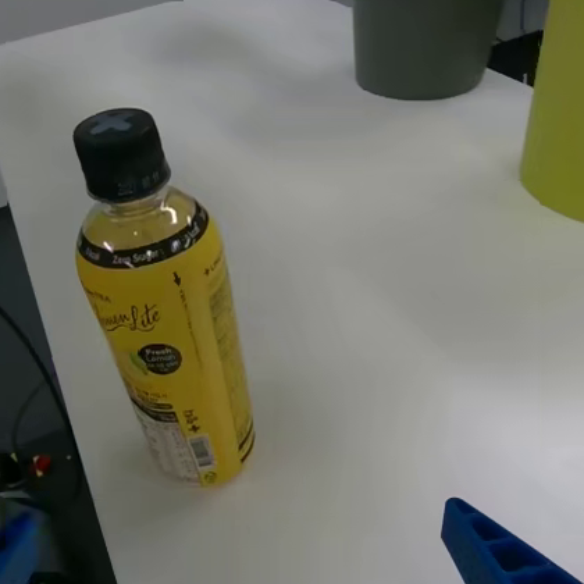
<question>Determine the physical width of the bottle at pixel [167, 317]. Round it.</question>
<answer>It measures about 6 centimeters.</answer>
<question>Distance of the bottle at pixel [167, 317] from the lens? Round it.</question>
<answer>Its depth is about 22 centimeters.</answer>
